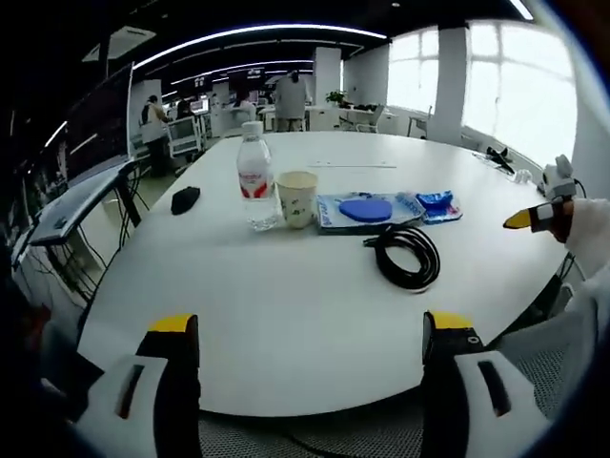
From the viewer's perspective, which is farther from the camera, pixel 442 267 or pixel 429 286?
pixel 442 267

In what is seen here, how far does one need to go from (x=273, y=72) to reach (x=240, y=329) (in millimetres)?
6386

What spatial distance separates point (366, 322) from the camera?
20.5 cm

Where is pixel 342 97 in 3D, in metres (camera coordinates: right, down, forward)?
(0.593, -2.437, 3.187)

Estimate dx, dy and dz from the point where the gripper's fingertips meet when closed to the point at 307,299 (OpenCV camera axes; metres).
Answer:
(-0.002, 0.036, 0.108)

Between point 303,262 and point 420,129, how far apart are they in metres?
3.200

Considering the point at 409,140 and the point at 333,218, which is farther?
the point at 409,140

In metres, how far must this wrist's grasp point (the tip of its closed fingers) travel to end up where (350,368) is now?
0.106

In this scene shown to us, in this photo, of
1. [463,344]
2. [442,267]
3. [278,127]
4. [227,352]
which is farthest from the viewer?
[278,127]

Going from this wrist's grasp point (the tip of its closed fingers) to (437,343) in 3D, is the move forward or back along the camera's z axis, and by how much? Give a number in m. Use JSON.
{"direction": "back", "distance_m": 0.057}

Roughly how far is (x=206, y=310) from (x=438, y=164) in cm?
90.0

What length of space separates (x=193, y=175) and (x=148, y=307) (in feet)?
1.623

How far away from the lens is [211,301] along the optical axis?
222mm

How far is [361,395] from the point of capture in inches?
5.39

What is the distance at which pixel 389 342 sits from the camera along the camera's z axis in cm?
18.2

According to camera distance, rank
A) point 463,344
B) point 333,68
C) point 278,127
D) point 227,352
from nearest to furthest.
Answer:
point 463,344, point 227,352, point 278,127, point 333,68

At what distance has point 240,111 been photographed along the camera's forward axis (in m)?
2.146

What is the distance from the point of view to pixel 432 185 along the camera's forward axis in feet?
1.670

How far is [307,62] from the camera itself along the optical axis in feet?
14.865

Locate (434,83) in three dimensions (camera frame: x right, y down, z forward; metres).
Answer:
(2.107, -2.464, 2.284)

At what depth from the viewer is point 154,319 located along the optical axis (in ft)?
0.607

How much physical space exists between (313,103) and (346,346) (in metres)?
6.112

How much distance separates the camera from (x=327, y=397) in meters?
0.138

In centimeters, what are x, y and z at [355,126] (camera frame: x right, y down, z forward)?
(76.4, -175.8, 313.2)

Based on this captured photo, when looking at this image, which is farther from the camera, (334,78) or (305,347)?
(334,78)

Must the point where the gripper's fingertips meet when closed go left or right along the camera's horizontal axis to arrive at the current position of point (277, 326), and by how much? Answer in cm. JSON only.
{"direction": "left", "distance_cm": 3.4}

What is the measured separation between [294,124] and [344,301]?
9.851 ft
